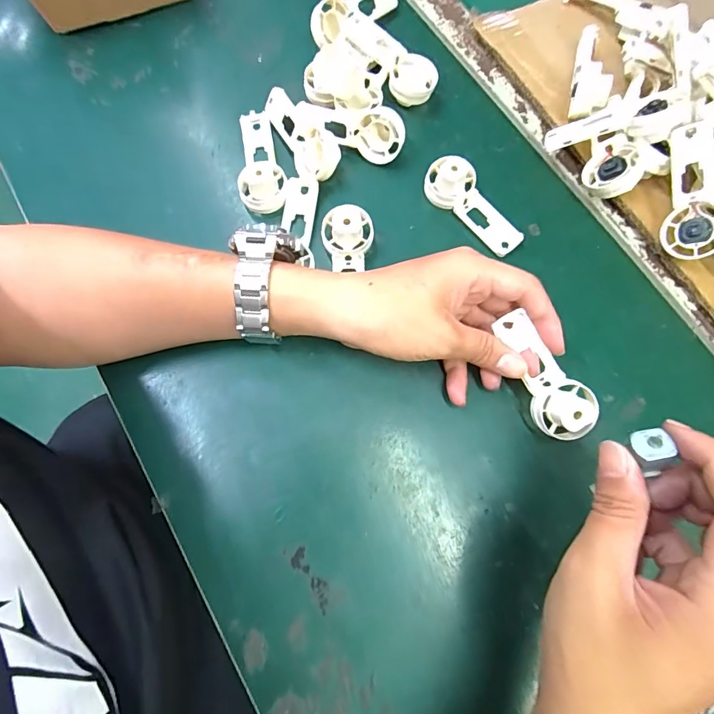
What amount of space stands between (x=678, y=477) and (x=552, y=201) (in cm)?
24.8

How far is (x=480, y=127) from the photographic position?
0.380 meters

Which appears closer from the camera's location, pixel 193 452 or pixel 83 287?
pixel 83 287

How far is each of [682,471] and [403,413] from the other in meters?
0.165

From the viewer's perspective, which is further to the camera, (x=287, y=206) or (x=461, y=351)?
(x=287, y=206)

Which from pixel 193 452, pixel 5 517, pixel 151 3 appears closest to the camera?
pixel 5 517

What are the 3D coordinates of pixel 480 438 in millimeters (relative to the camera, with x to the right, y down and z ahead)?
(89, 59, 314)

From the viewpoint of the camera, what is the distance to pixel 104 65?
0.399 metres

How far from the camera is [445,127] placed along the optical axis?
14.92 inches

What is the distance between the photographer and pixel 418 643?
0.279 metres

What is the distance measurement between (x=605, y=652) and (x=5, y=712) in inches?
9.40

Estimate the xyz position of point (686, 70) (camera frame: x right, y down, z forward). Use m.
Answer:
(0.248, -0.215, 0.326)

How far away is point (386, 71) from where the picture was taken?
0.369 m

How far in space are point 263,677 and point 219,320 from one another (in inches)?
9.03

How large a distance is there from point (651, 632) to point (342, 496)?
18.3cm

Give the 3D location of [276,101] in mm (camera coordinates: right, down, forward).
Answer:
(-68, -216, 367)

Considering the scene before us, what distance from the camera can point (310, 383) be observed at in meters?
0.319

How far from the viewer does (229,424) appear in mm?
312

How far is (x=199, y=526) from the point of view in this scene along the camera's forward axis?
0.296 metres

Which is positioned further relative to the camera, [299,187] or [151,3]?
[151,3]

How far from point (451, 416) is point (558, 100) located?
288 millimetres

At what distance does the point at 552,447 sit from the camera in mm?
312

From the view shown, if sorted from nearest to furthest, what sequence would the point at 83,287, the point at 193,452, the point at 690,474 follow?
the point at 690,474 < the point at 83,287 < the point at 193,452
